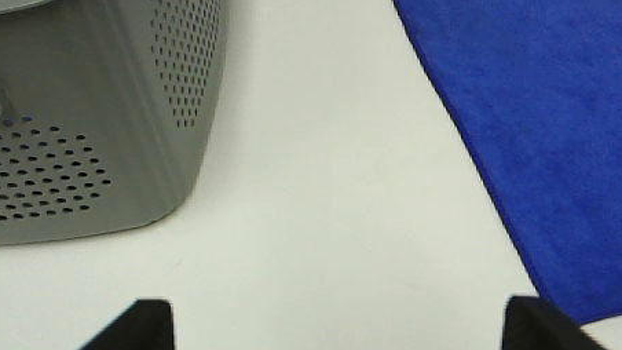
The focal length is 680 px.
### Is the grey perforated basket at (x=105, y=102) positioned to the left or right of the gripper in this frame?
The answer is left.

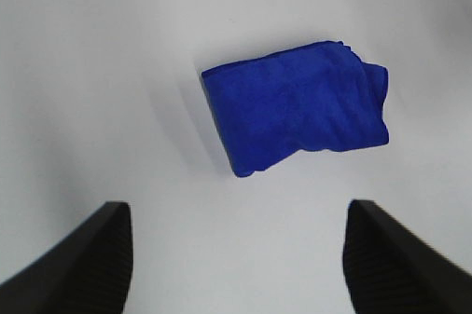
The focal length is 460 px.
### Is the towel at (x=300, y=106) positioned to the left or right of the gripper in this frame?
The answer is right.

